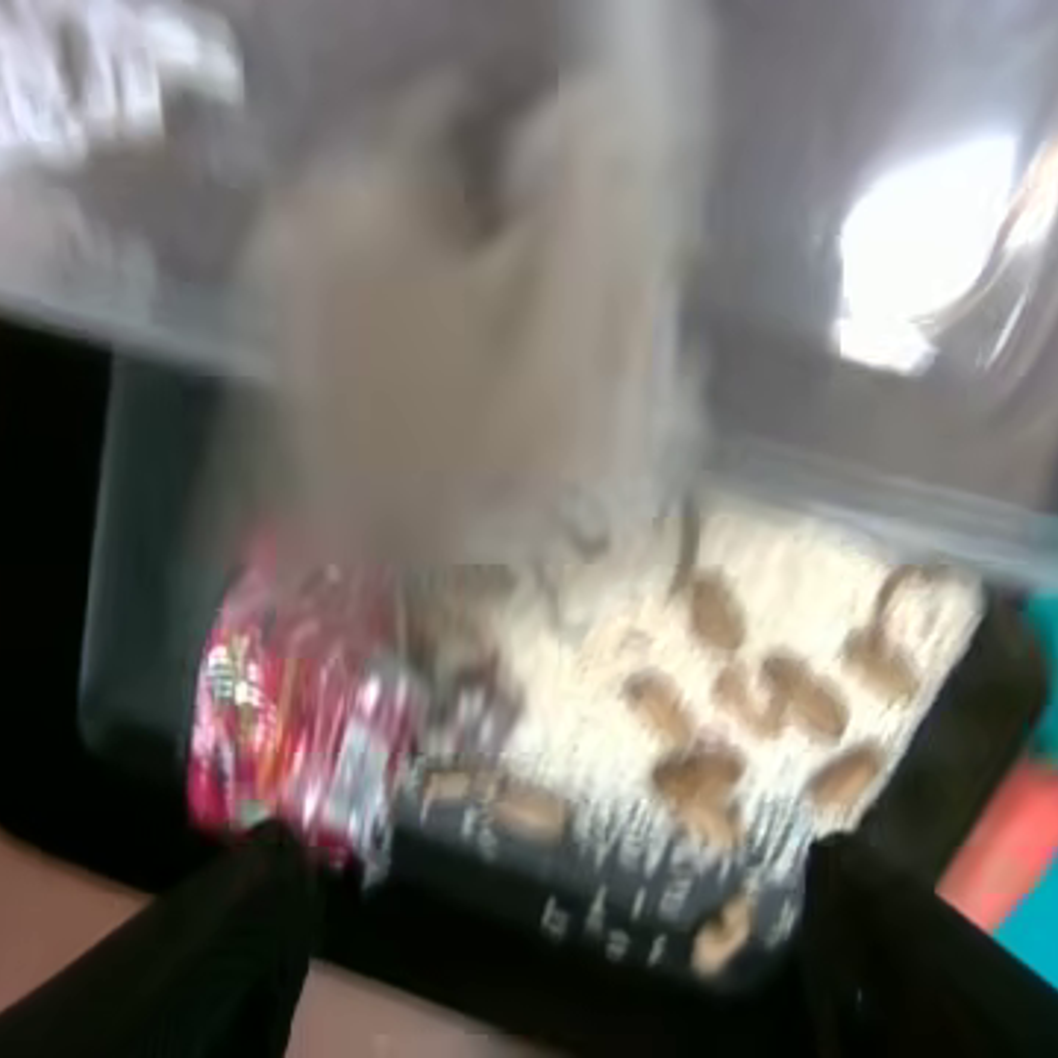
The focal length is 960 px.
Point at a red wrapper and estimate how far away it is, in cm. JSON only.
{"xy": [307, 709], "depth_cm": 28.9}
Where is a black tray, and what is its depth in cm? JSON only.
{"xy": [104, 556], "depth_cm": 29.9}
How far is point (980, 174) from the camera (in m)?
0.212
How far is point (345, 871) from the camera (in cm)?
31.8
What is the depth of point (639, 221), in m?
0.226
